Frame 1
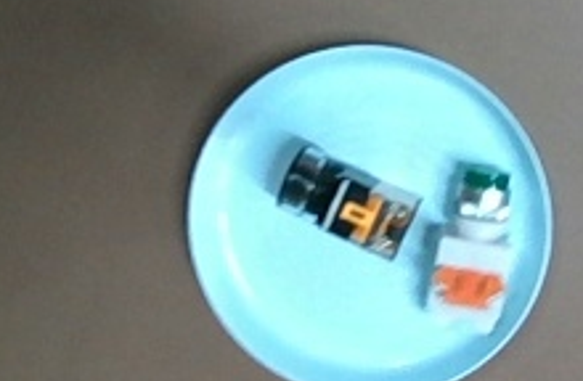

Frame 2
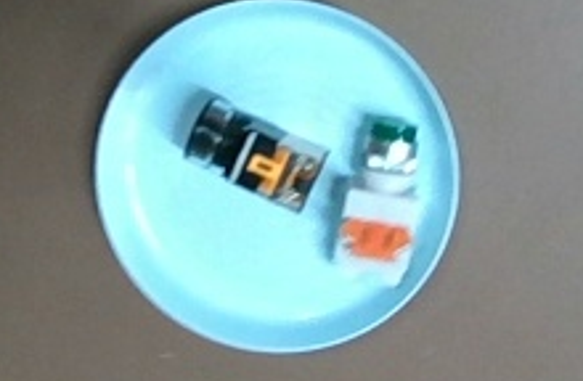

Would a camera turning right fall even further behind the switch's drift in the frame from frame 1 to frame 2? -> yes
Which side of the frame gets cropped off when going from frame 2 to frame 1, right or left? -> right
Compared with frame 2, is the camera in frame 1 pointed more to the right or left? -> left
